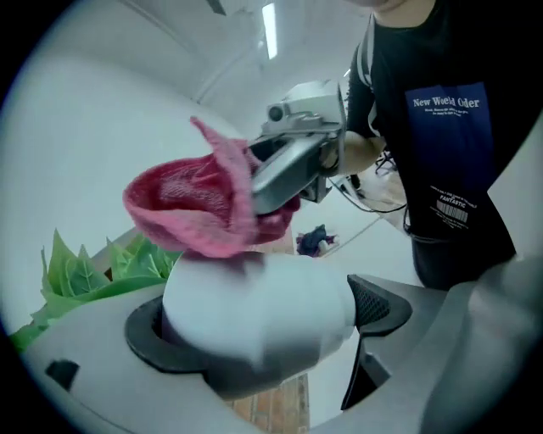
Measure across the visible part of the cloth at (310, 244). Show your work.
Physical span: about 23.0 cm
Edge pixels: (297, 251), (328, 235)
Apparent span = sqrt((328 - 297)^2 + (251 - 235)^2) = 35 px
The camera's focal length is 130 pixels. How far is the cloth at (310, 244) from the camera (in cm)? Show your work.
Depth = focal length * physical span / apparent span = 130 * 23.0 / 35 = 85.4 cm
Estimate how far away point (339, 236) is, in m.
0.747
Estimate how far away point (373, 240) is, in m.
0.555
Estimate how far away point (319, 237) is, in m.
0.777
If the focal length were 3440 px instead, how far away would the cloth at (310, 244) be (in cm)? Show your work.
Depth = focal length * physical span / apparent span = 3440 * 23.0 / 35 = 2260.6 cm
